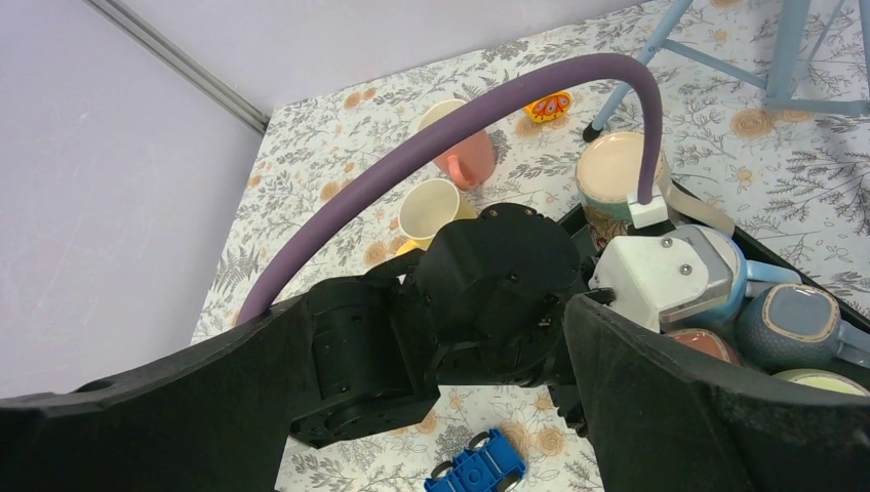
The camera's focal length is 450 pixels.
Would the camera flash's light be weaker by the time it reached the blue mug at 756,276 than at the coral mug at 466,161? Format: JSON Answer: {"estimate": "no"}
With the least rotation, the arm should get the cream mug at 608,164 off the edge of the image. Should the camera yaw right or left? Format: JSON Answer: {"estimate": "left"}
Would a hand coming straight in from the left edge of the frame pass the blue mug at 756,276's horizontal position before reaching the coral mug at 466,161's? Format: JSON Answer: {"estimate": "no"}
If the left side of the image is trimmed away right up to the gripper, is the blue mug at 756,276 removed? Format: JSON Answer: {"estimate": "no"}
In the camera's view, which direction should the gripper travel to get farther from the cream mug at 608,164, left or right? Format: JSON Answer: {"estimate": "left"}
